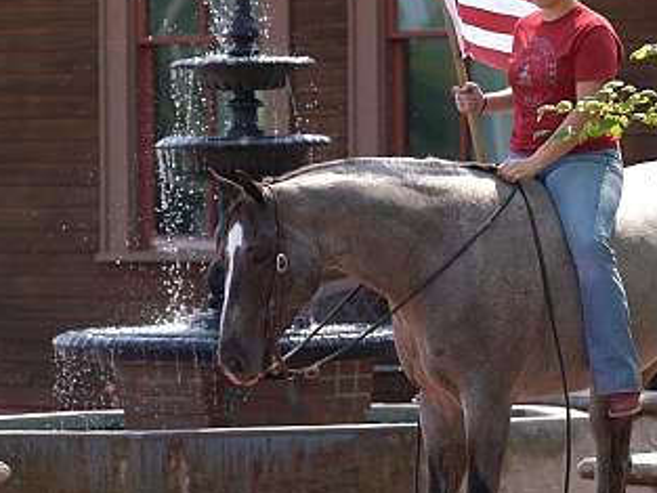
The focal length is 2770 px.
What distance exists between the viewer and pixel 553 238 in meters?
9.28

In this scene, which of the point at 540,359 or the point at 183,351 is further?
the point at 183,351

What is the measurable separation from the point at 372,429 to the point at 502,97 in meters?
2.07

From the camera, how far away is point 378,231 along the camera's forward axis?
9.06 m

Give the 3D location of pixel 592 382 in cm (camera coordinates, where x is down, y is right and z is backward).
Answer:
(46, 89, -925)

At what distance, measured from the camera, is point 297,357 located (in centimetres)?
1134

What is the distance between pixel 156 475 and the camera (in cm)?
1123

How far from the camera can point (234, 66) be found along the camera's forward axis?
12.4 meters

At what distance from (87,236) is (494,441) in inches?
416

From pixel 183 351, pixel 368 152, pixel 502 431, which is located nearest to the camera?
pixel 502 431

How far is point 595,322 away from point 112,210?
33.5ft

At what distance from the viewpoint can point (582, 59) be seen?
922 centimetres

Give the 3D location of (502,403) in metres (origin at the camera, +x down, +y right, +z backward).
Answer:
(0.51, 0.57, -9.03)

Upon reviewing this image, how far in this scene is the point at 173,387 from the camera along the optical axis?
12122mm

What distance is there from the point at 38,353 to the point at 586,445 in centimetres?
817

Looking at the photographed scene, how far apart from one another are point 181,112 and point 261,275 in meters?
10.2

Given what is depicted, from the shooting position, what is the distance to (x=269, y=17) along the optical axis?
60.8ft

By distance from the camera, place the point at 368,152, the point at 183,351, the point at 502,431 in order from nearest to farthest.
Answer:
the point at 502,431 < the point at 183,351 < the point at 368,152

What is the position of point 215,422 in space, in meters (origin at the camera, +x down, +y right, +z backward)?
(0.77, -0.50, -12.14)

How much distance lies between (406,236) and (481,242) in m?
0.27

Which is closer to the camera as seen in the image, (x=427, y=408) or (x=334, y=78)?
(x=427, y=408)

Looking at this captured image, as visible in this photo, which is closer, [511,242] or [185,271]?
[511,242]

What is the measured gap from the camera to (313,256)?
8.93 meters
